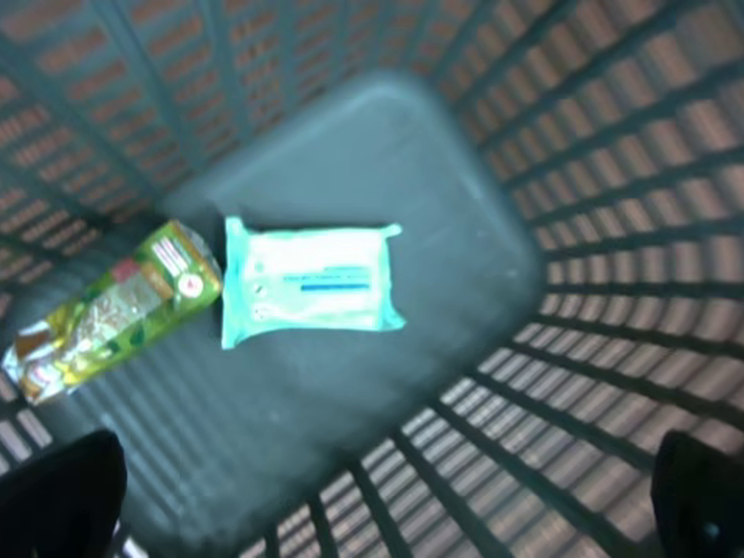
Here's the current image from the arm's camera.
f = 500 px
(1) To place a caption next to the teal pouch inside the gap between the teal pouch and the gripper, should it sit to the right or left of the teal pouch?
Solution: Right
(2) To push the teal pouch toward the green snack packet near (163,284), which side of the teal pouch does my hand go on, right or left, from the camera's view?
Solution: Right
